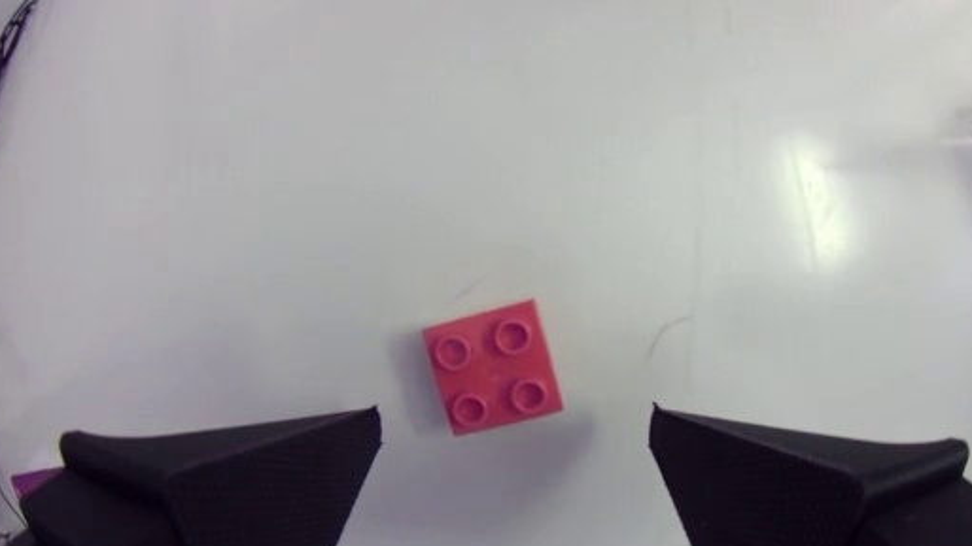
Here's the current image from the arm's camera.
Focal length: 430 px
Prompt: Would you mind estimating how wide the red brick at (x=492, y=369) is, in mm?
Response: 33 mm

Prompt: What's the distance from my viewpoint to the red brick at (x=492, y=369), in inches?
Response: 4.6 in

